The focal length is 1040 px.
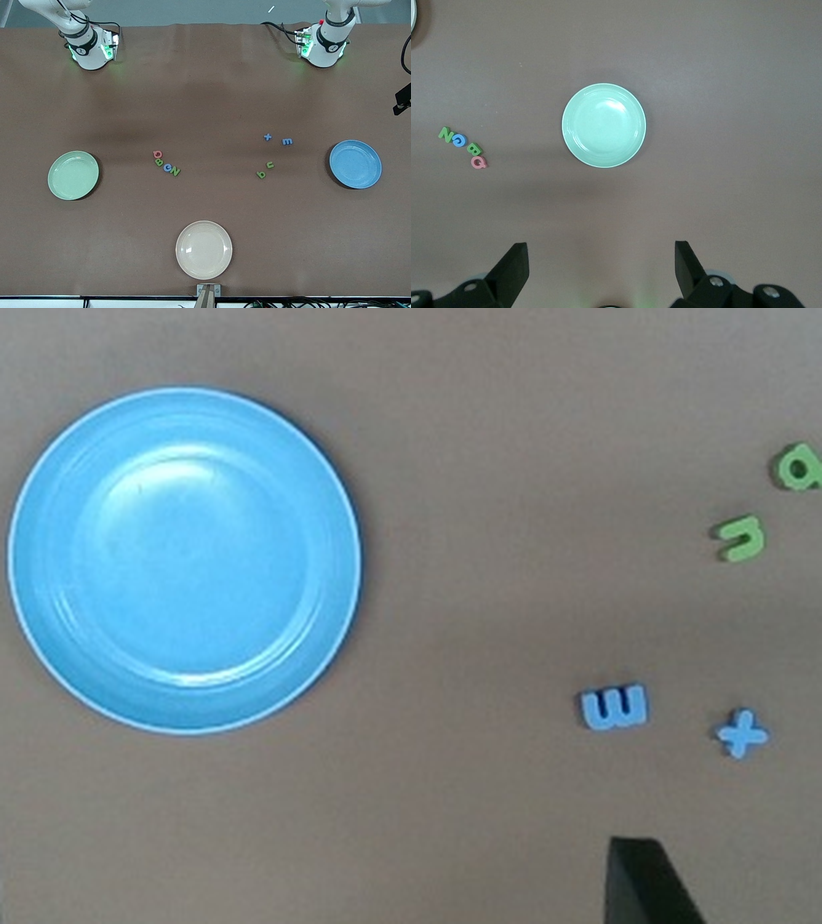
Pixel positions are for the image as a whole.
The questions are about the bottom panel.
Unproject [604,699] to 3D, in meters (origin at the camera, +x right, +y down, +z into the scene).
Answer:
(0.116, 0.048, 0.636)

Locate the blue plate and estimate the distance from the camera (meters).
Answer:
[186,560], 0.600 meters

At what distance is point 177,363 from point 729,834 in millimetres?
443

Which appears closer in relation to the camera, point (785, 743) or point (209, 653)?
point (209, 653)

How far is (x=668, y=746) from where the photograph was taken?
2.135ft

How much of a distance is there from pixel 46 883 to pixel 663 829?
38.0 cm

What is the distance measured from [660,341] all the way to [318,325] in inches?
7.86

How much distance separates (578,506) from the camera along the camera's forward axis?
0.615 metres

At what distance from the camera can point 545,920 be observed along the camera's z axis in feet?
2.197

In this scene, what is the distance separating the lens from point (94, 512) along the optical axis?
59.0 cm

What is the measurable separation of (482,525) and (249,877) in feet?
0.847

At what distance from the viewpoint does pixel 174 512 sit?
0.594 metres

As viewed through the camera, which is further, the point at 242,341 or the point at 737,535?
the point at 737,535

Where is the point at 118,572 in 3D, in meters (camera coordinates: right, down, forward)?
(-0.171, -0.025, 0.598)

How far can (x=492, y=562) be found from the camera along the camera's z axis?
24.35 inches

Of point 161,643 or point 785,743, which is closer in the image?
point 161,643

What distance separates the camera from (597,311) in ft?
1.941

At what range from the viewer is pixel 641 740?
64.9 centimetres
